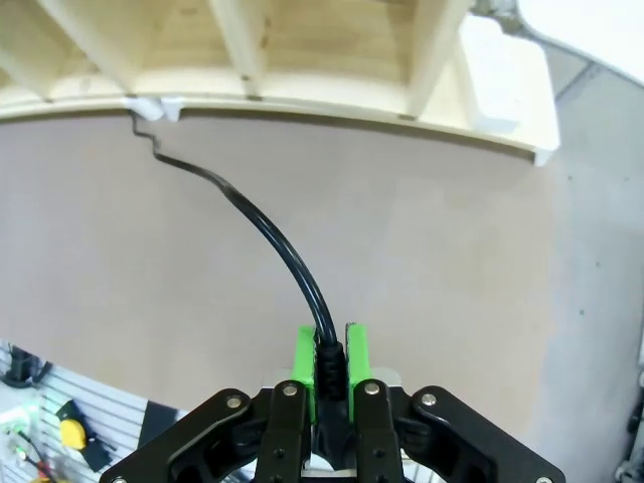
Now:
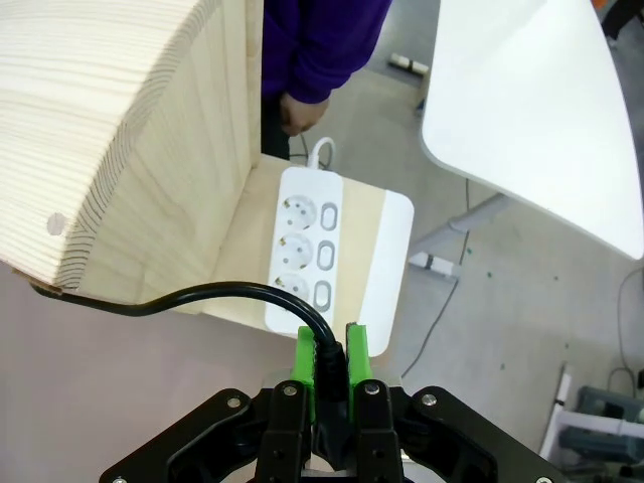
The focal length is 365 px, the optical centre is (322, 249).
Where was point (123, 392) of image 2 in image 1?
[338, 223]
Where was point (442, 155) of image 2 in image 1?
[538, 27]
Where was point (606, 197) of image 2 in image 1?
out of view
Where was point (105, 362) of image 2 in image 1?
[314, 198]
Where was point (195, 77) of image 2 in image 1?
out of view
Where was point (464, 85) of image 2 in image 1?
out of view
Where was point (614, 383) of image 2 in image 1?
out of view
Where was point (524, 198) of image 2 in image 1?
[603, 60]
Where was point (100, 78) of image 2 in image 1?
out of view
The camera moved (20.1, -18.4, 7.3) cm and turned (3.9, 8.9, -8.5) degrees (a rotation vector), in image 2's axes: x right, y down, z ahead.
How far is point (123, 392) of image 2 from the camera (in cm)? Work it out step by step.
Same point in image 1: (338, 223)
Lens distortion: too large to triangulate
Depth by eye ≈ 38.6 cm
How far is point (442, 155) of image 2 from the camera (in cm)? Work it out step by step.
Same point in image 1: (538, 27)
Lens distortion: too large to triangulate
Depth by eye ≈ 54.3 cm
